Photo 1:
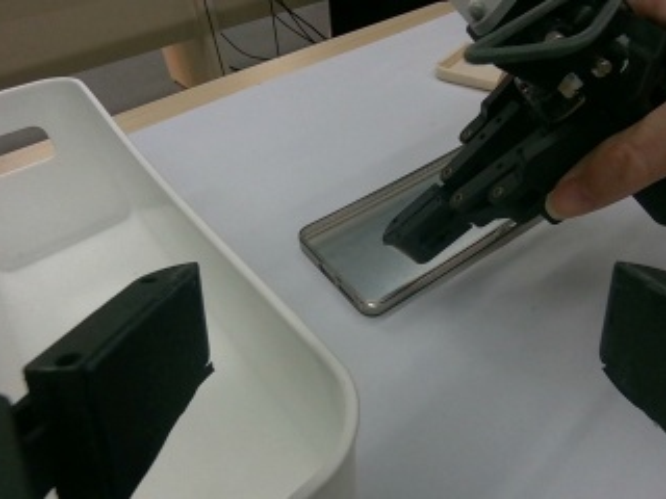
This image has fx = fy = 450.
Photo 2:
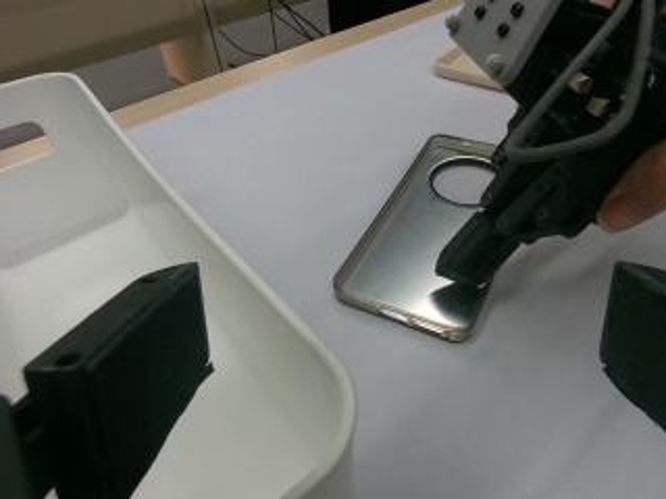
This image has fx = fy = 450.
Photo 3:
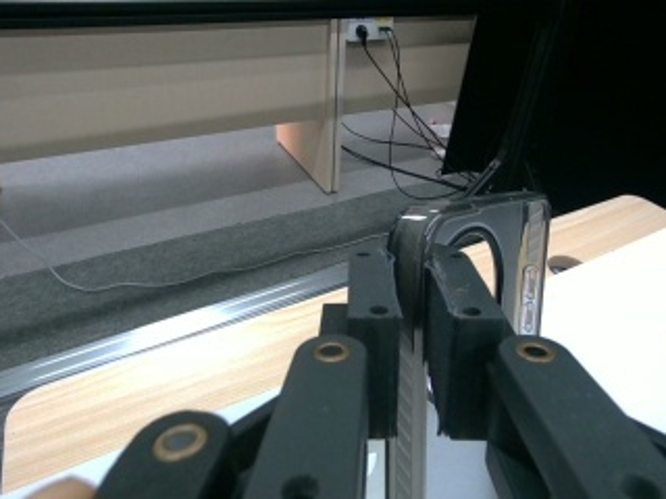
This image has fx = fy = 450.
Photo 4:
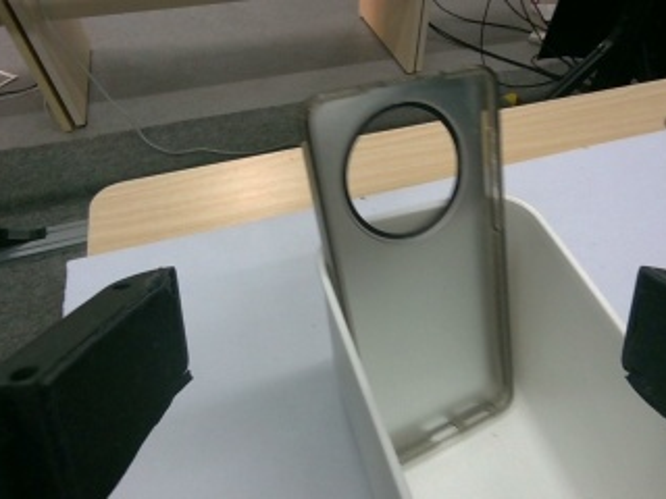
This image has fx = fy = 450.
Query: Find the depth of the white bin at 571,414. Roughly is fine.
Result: Approximately 181 millimeters
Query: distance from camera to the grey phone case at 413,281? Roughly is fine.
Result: Approximately 188 millimeters
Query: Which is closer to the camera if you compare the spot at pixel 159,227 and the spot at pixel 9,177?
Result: The spot at pixel 159,227
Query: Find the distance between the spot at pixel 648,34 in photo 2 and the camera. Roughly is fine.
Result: Approximately 136 millimeters
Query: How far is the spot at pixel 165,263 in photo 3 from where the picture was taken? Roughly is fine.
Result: Approximately 1507 millimeters
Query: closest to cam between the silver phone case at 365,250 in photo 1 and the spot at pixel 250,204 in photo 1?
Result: The silver phone case at 365,250 in photo 1
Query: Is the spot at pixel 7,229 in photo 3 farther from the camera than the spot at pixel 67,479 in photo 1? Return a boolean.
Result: True
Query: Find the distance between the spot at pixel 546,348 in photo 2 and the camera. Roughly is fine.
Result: Approximately 206 millimeters
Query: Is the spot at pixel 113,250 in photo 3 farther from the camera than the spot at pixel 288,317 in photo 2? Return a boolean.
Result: True
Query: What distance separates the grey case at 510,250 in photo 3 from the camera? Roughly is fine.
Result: Approximately 130 millimeters
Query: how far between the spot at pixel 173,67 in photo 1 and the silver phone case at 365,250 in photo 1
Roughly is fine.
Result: Approximately 2105 millimeters
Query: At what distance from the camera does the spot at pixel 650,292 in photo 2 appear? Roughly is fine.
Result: Approximately 75 millimeters
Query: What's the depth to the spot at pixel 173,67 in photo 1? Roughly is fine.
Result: Approximately 2067 millimeters
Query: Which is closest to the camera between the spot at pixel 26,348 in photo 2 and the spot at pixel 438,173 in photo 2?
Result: The spot at pixel 26,348 in photo 2
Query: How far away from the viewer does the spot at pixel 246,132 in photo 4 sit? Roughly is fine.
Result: Approximately 1503 millimeters
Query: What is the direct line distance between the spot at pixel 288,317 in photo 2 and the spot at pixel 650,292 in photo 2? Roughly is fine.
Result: Approximately 81 millimeters
